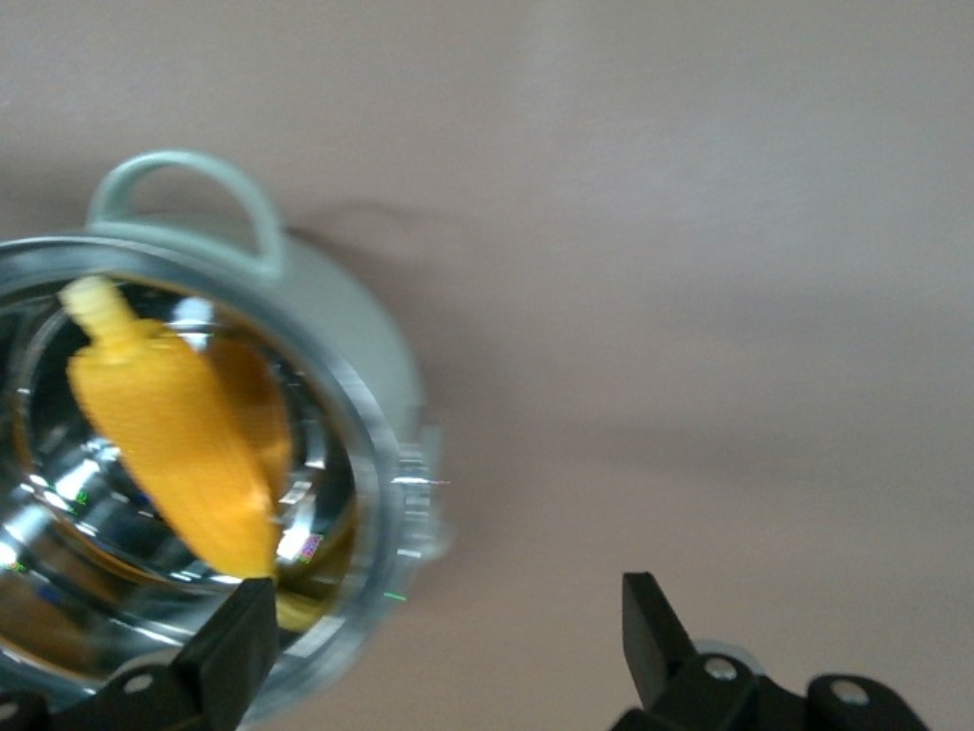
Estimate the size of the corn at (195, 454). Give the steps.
Actual size: about 16.6 cm
Endpoints: (68, 286), (273, 556)
Apparent size = sqrt((273 - 68)^2 + (556 - 286)^2) = 339 px
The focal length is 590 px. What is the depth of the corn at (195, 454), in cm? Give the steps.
Depth = focal length * actual size / apparent size = 590 * 16.6 / 339 = 28.9 cm
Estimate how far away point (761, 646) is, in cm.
44.5
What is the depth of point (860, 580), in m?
0.434
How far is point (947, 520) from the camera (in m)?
0.424
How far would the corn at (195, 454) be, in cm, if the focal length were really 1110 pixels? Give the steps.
Depth = focal length * actual size / apparent size = 1110 * 16.6 / 339 = 54.4 cm
